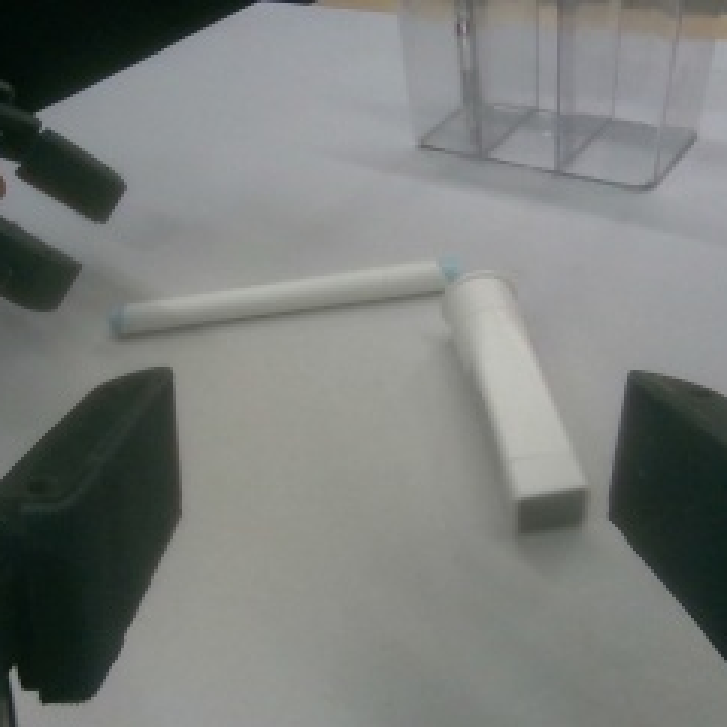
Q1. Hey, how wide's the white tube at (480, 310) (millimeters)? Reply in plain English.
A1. It's about 19 mm across.

